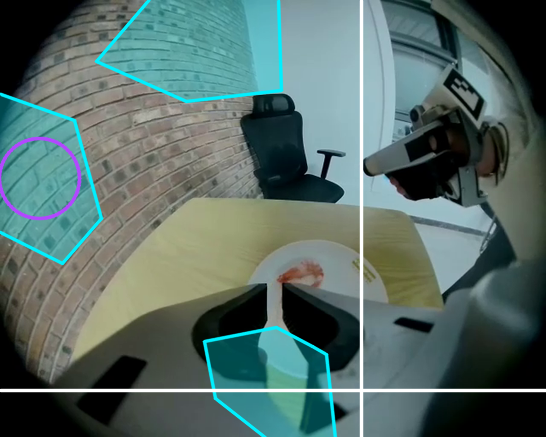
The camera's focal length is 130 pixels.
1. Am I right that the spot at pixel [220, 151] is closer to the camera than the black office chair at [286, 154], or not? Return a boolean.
true
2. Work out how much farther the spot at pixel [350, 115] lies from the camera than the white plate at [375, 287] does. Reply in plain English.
Taking the white plate at [375, 287] as the reference, the spot at pixel [350, 115] is farther away by 72.4 centimeters.
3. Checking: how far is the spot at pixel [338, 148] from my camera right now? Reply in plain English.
Relative to the camera, the spot at pixel [338, 148] sits at a depth of 103.0 centimeters.
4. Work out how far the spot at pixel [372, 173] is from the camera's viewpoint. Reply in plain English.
The distance from the camera to the spot at pixel [372, 173] is 11.6 centimeters.
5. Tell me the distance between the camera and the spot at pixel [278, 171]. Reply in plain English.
From where the picture was taken, the spot at pixel [278, 171] is about 97.6 centimeters away.
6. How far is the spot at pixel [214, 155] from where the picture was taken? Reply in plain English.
The depth of the spot at pixel [214, 155] is 65.7 centimeters.
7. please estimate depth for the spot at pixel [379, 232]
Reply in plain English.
Along the camera's viewing axis, the spot at pixel [379, 232] is 17.3 centimeters out.
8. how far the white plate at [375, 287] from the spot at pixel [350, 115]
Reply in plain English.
The distance of the white plate at [375, 287] from the spot at pixel [350, 115] is about 132.8 centimeters.
